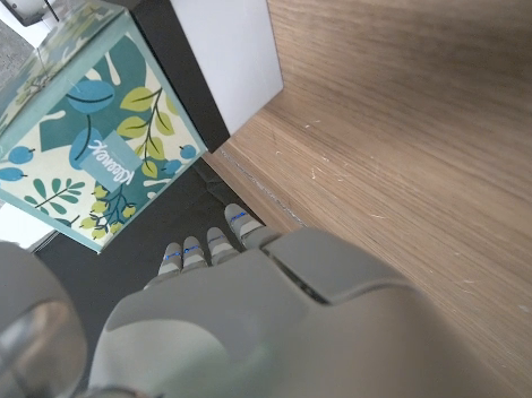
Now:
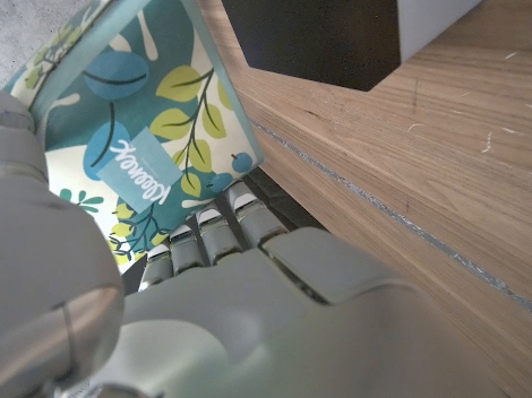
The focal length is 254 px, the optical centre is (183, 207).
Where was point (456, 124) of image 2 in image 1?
[296, 158]
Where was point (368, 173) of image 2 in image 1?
[264, 176]
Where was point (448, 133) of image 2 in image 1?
[295, 162]
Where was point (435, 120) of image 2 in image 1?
[286, 152]
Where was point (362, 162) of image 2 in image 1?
[259, 168]
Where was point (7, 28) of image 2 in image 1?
out of view
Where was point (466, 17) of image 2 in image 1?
[282, 95]
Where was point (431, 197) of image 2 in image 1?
[299, 200]
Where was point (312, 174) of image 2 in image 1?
[233, 169]
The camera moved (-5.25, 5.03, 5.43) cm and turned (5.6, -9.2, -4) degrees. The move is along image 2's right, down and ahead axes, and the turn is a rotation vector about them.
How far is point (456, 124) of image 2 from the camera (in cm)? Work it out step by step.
Same point in image 1: (296, 158)
Lens distortion: small, but non-square pixels can throw off triangulation
Depth by eye ≈ 21.1 cm
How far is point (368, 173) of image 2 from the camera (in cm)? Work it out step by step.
Same point in image 1: (264, 176)
Lens distortion: small
With the camera's turn undone = (264, 176) rotated by (-5.6, 9.2, 4) degrees = (312, 207)
Shift in x = 312 − 368 = -56 px
Pixels from centre = 312 − 183 = 129 px
Depth = (focal length × move right − pixels from centre × move ahead) / shift = (254 × (-5.25) − 129 × 5.43) / (-56) = (-1333.5 − 700.47) / (-56) = -2033.97 / (-56) = 36.3 cm
